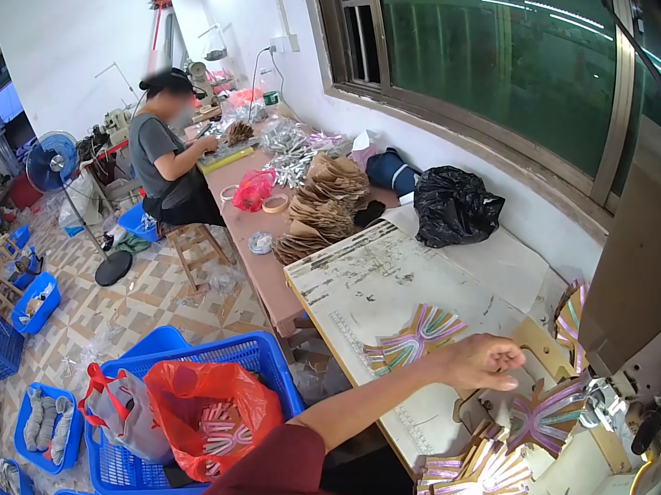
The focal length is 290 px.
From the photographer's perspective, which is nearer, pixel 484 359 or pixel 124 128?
pixel 484 359

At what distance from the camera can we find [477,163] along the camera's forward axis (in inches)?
25.77

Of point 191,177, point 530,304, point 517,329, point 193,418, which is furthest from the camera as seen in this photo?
point 191,177

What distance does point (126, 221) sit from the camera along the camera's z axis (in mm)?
1998

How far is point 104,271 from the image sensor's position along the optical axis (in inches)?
68.11

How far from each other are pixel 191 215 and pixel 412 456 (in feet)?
4.302

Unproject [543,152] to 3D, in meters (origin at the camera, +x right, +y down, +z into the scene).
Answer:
(0.520, -0.225, 0.528)

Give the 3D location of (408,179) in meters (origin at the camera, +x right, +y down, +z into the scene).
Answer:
(0.240, -0.206, 0.847)

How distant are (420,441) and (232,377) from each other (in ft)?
1.403

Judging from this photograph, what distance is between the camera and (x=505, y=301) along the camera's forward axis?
0.510 m

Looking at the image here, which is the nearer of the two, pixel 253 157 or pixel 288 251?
pixel 288 251

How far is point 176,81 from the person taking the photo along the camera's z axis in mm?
995

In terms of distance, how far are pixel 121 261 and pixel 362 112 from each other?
196.8 cm

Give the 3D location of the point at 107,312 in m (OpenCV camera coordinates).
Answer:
(-1.449, 0.430, 1.458)

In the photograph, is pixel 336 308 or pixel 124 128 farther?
pixel 124 128

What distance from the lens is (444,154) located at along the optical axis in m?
0.760

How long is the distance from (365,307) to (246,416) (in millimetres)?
328

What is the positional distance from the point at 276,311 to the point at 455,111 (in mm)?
730

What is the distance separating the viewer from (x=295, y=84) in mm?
1331

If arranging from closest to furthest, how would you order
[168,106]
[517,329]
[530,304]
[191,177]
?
[517,329], [530,304], [168,106], [191,177]

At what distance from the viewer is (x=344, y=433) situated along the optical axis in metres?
0.318

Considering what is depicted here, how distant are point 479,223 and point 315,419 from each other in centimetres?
50.4

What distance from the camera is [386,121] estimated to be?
0.925 meters
